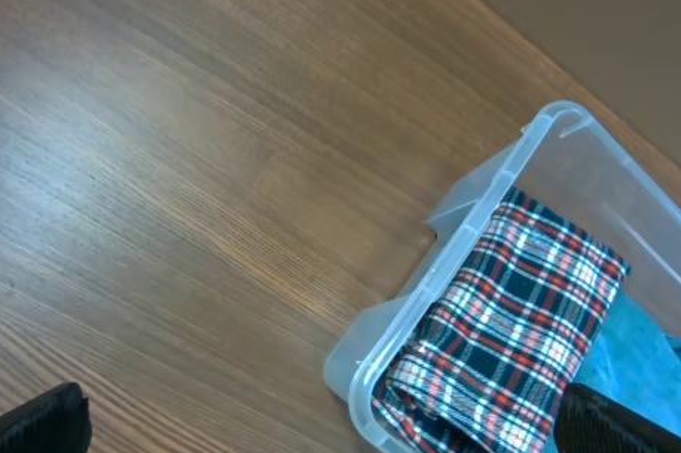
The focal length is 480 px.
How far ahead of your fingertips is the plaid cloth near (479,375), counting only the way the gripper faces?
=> 210 mm
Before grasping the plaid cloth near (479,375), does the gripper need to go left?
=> No
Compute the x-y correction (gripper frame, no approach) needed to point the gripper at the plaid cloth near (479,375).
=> 115 mm to the right, 181 mm down
